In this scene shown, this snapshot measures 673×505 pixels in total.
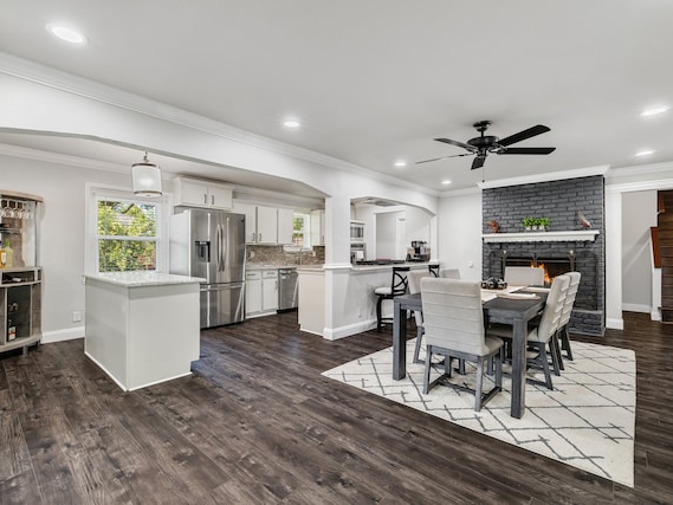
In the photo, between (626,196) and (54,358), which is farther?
(626,196)

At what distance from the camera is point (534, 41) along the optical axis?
2094 mm

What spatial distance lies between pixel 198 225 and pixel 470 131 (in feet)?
13.0

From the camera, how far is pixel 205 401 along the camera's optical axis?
9.09ft

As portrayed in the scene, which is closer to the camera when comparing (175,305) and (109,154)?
(175,305)

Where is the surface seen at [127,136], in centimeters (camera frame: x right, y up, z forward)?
(-169, 93, 277)

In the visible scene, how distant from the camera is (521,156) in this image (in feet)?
15.2

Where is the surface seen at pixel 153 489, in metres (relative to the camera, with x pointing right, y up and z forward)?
(-0.94, -1.21, 1.76)

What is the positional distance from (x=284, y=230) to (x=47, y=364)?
4.33 m

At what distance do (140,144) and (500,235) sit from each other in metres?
5.57

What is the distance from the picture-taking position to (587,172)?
529 cm

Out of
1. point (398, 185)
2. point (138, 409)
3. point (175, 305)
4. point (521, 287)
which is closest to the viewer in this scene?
point (138, 409)

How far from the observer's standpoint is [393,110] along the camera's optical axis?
3.12 meters

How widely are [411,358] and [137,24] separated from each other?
3.71m

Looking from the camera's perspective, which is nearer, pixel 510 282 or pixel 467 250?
pixel 510 282

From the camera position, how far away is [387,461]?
2022 mm

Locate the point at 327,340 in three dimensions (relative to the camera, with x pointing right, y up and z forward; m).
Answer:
(-0.13, -1.18, 4.67)

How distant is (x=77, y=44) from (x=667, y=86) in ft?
13.5

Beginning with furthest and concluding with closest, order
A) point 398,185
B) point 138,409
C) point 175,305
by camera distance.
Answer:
point 398,185 → point 175,305 → point 138,409

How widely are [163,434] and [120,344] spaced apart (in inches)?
45.8

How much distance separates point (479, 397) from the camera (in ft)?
8.66

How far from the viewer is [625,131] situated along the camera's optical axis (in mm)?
3688

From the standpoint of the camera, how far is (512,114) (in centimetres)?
317
